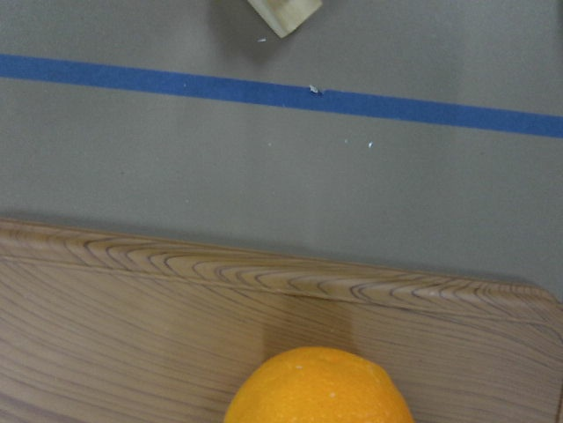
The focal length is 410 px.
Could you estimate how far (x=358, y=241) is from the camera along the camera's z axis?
19.3 cm

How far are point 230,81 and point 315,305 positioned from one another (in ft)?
0.35

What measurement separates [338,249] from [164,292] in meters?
0.08

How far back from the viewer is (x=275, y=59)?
184 millimetres

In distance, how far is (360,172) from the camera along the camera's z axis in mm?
190

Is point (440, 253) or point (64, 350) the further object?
point (440, 253)

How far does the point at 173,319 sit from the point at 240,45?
12.4cm

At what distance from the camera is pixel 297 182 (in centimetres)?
18.9

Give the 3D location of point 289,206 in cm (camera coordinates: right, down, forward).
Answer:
(0.4, -0.3, 19.0)

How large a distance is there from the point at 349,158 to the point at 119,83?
10.9cm

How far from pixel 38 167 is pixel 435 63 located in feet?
0.61

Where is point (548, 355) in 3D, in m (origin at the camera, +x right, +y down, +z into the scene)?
(0.123, 0.065, 0.187)

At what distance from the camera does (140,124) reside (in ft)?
0.60

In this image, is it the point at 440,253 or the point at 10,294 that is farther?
the point at 440,253

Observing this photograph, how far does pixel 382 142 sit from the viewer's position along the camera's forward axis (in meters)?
0.19

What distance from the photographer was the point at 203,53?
7.19 inches

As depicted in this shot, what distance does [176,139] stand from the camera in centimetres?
18.5

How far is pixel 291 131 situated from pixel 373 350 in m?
0.10

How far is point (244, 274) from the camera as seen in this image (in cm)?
17.7

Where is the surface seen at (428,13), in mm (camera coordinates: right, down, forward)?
(67, -91, 186)
